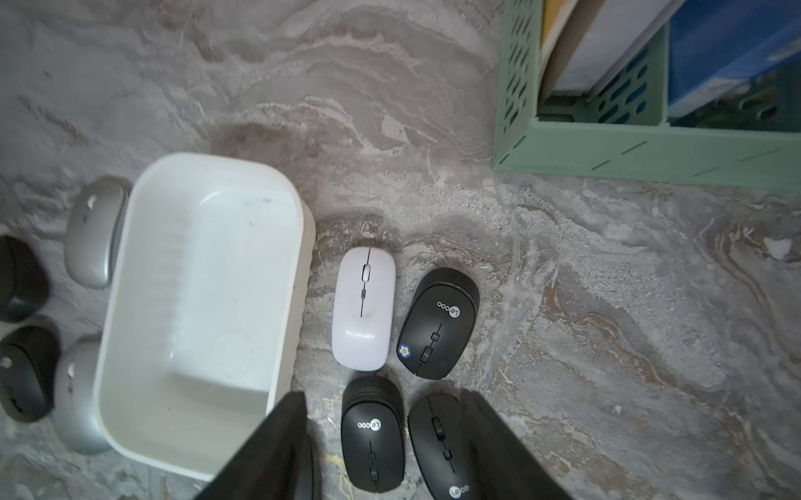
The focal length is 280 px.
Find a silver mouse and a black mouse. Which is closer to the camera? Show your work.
Silver mouse: at (98, 209), depth ≈ 31.5 cm
Black mouse: at (440, 318), depth ≈ 24.9 cm
Depths: 24.9 < 31.5
Closer to the camera: black mouse
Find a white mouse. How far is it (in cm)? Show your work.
Position in the image: (365, 278)
Edges: (334, 306), (392, 311)
Span in pixels = sqrt((392 - 334)^2 + (311 - 306)^2) = 58 px
Actual span ≈ 5.6 cm
Distance from the camera = focal length * actual span / span in pixels = 280 * 5.6 / 58 = 27.0 cm
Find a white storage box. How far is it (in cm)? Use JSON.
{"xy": [196, 365], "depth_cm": 30.0}
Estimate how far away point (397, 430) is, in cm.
25.2
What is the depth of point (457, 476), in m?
0.241
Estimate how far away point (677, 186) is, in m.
0.263
